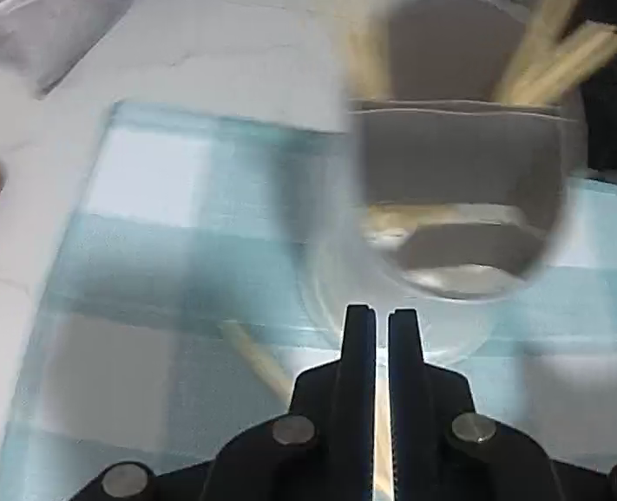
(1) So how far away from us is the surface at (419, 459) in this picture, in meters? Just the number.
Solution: 0.076
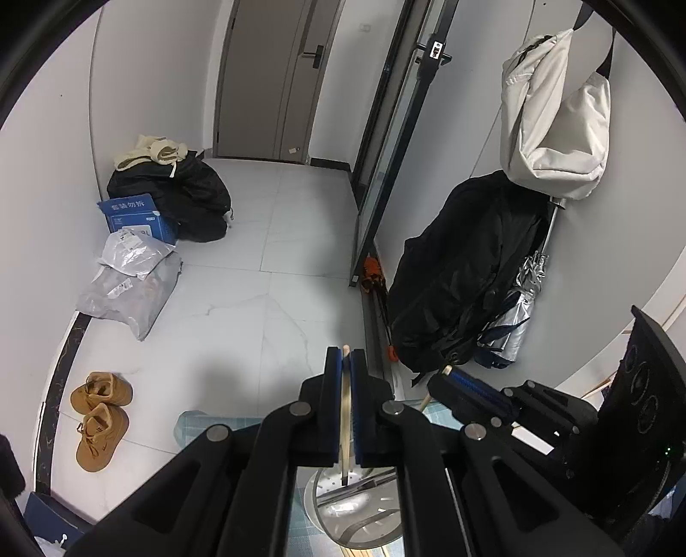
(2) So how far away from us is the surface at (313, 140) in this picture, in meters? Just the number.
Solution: 2.003
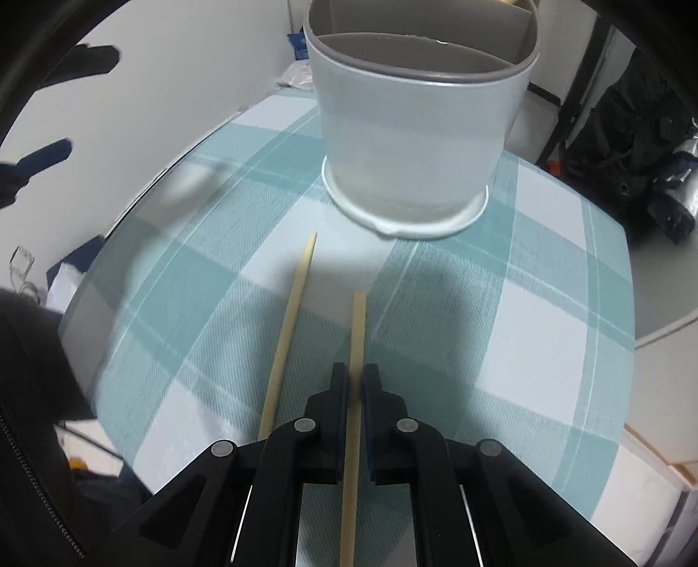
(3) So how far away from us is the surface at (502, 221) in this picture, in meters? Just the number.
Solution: 0.167
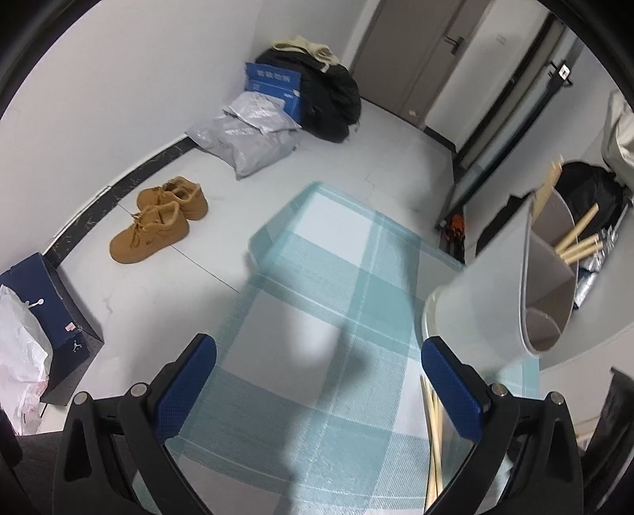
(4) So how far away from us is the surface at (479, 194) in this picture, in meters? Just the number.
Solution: 1.011
